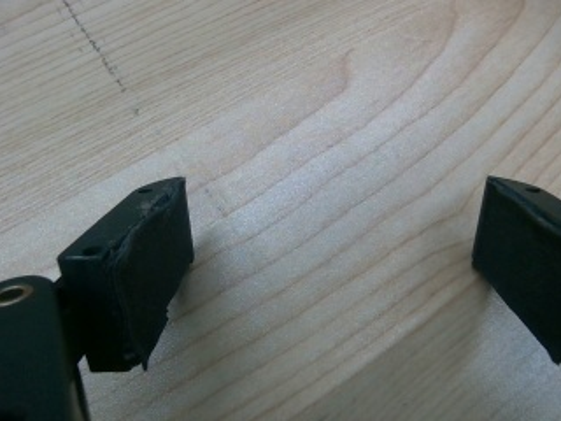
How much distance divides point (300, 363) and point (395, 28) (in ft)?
0.39

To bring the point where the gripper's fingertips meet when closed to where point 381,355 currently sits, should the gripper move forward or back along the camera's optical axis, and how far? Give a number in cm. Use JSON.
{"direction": "back", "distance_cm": 1.7}

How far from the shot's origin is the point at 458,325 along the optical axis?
92 millimetres

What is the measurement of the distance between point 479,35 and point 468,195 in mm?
67

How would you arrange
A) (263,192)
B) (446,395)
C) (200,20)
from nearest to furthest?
(446,395) → (263,192) → (200,20)

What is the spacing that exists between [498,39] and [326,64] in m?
0.06

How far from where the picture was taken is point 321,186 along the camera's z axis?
11.0 cm

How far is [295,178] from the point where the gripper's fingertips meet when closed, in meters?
0.01

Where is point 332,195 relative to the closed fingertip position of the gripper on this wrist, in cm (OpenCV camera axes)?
(0.2, 0.0, 0.2)

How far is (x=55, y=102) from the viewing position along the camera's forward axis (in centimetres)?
12.8

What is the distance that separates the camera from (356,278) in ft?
0.32

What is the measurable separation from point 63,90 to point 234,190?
69mm

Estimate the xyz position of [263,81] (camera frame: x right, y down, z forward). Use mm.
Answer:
(-5, -43, 128)

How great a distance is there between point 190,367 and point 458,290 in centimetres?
6.9

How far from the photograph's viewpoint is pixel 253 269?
3.97 inches

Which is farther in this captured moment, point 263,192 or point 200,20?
point 200,20

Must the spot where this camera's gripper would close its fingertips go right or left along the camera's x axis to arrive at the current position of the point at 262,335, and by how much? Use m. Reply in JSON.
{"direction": "left", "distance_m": 0.017}

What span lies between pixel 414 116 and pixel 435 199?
2.9 cm

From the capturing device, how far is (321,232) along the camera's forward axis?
10.4cm

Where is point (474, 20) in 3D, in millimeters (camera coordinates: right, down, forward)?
(72, -71, 136)

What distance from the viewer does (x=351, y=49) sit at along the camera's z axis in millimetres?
132

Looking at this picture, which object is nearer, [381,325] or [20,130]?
[381,325]

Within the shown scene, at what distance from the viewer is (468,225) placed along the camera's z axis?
0.10 metres

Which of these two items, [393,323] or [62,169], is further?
[62,169]

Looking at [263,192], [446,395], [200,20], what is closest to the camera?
[446,395]

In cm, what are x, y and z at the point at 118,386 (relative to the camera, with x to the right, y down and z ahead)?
(-3.8, 4.1, 9.1)

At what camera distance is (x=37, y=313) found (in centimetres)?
6.1
